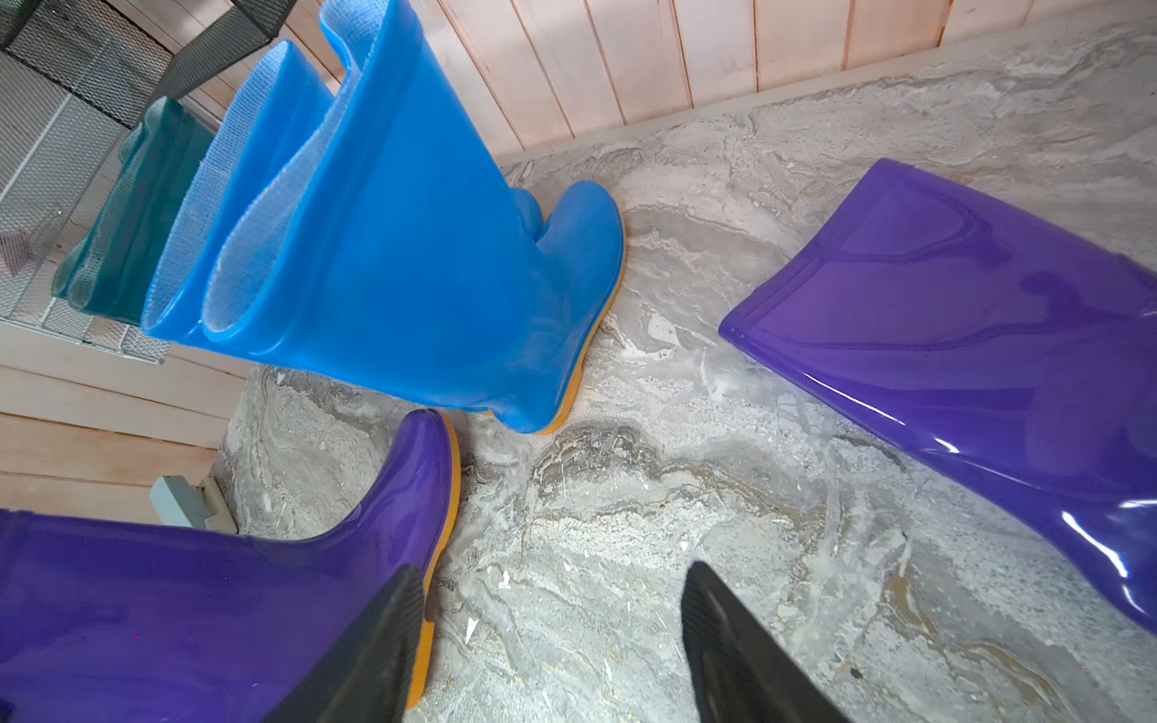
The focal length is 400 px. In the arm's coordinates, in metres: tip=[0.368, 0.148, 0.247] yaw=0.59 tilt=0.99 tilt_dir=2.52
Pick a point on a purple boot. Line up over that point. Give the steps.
Purple boot: pixel (158, 623)
Going straight down, the gripper lands at: (714, 569)
Gap right in the image: about -0.256 m
Gap up in the image: about -0.026 m
Image right, in the arm's axes = (cos(yaw), sin(yaw)) = (cos(0.59), sin(0.59)) = (0.831, 0.556)
Image up, in the arm's axes = (-sin(yaw), cos(yaw)) = (-0.556, 0.831)
Move = gap right * image right + gap up * image up = -0.256 * (0.831, 0.556) + (-0.026) * (-0.556, 0.831) = (-0.198, -0.164) m
Goal = tip + move = (0.368, 0.148) + (-0.198, -0.164) = (0.170, -0.016) m
Length of the move = sqrt((-0.198)^2 + (-0.164)^2) = 0.257 m
Lined up before moving (within 0.02 m)? 0.257 >= 0.02, so no
